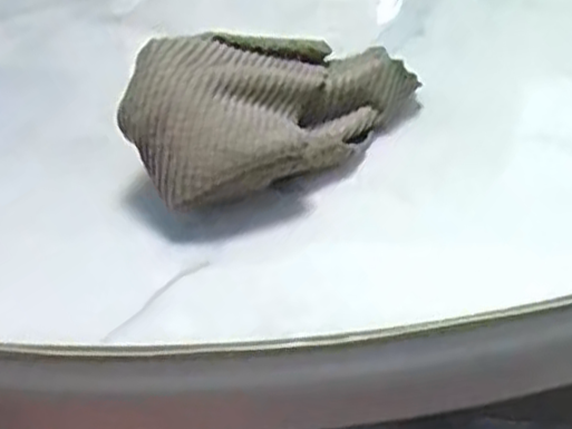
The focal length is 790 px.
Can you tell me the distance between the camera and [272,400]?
33.1 centimetres

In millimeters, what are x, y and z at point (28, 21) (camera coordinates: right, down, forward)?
(-164, -122, 507)

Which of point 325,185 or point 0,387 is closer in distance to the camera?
point 0,387

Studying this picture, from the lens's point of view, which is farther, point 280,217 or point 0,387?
point 280,217

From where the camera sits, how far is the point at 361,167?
39.6 cm

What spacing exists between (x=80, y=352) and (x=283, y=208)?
0.12 m

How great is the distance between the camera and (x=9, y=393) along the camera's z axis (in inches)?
12.97

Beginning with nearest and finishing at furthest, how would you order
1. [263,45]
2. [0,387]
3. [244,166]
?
[0,387], [244,166], [263,45]

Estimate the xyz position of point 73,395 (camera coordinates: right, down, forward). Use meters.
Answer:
(-0.088, 0.075, 0.330)

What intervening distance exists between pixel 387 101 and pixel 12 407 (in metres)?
0.23

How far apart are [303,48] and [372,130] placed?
0.244 ft

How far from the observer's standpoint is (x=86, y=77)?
471 millimetres

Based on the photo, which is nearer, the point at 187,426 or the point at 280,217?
the point at 187,426

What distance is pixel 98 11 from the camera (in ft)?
1.75

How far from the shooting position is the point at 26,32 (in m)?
0.50

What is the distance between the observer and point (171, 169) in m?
0.35

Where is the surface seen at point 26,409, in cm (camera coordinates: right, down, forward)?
(-11.0, 8.3, 33.8)

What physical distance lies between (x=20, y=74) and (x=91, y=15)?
74 millimetres

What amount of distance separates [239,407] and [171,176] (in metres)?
0.10

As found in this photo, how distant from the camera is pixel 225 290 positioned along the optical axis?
36.6 cm

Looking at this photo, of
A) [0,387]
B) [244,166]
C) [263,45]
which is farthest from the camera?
[263,45]

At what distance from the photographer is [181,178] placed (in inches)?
13.94

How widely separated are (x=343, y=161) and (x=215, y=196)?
0.07 metres
